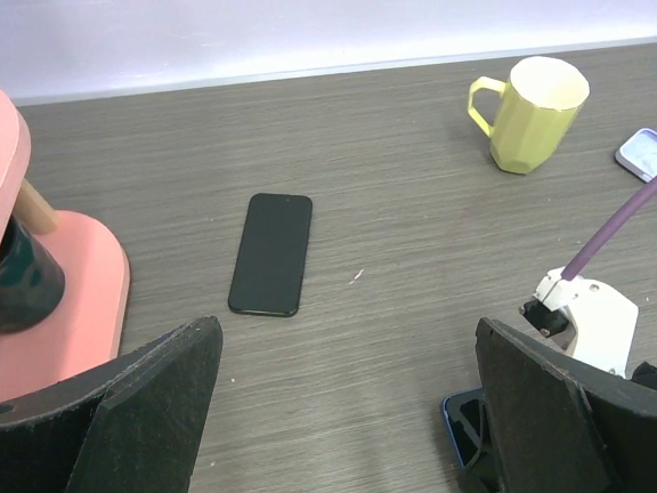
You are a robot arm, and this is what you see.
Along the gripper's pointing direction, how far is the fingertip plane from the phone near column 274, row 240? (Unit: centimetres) 25.4
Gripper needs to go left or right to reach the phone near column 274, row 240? left
